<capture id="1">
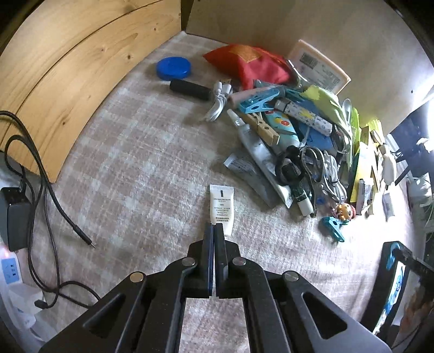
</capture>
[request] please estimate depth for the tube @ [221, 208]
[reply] 13.1 cm
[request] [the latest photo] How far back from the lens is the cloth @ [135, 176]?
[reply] 12.2 cm
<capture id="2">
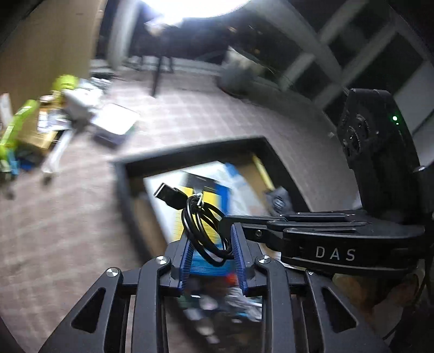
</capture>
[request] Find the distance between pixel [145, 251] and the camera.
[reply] 16.1 cm
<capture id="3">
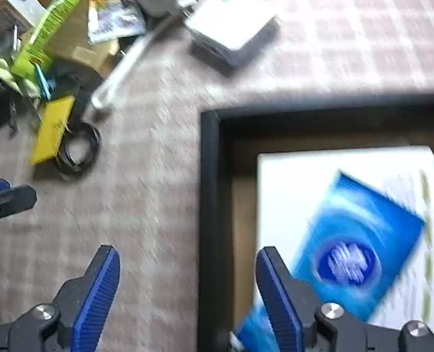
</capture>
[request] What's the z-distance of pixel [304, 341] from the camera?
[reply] 7.1 cm
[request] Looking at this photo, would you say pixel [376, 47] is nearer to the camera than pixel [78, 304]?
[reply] no
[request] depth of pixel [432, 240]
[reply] 15.7 cm
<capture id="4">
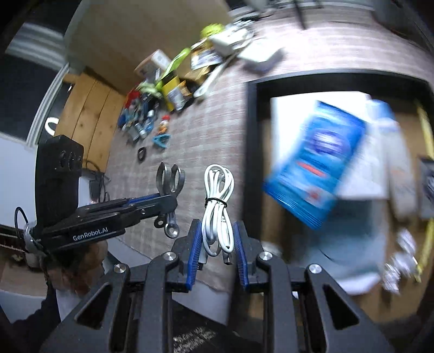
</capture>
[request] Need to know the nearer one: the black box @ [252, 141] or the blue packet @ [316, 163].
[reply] the blue packet
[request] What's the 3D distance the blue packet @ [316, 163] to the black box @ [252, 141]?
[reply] 8.1 cm
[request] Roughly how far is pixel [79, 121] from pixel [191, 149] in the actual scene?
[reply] 52.5 cm
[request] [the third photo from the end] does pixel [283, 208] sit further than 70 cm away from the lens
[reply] no
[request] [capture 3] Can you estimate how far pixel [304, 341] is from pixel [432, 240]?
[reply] 14.1 cm
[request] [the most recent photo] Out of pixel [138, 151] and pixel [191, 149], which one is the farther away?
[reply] pixel [138, 151]
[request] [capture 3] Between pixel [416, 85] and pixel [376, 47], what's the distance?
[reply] 5.3 cm
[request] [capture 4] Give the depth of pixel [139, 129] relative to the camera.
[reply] 41.8 cm
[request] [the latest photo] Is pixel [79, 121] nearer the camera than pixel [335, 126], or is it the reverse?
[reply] pixel [335, 126]
